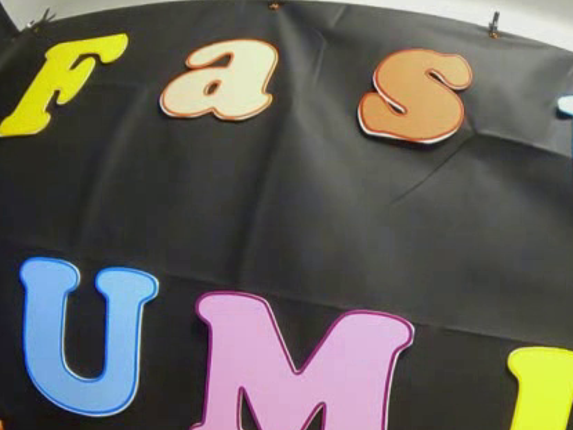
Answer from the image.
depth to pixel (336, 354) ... 25.7 in
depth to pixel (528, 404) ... 22.7 in
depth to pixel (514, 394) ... 23.1 in
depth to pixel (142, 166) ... 32.6 in
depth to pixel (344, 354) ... 25.7 in
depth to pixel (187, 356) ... 27.8 in
